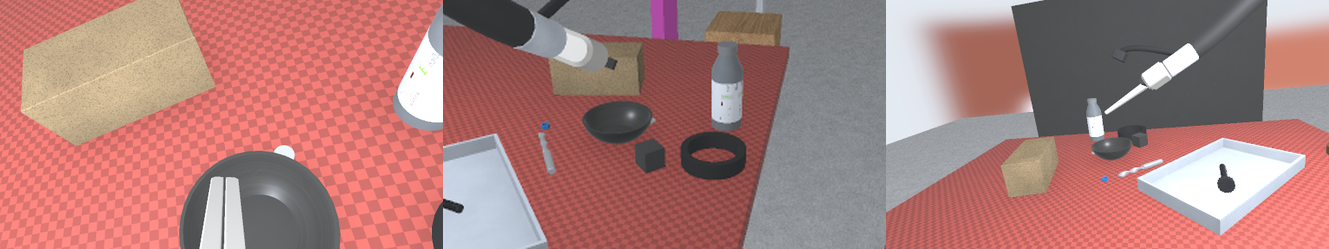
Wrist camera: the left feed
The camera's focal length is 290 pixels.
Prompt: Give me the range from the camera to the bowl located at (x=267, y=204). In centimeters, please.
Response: 24.0 centimeters

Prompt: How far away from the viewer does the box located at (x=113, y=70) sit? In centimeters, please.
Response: 25.0 centimeters

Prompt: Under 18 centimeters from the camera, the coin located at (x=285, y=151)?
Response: No

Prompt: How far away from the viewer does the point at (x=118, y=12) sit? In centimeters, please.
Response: 28.6 centimeters

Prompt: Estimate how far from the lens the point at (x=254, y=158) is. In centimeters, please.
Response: 23.2 centimeters

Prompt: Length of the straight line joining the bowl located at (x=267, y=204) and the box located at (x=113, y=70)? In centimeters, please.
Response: 17.1 centimeters

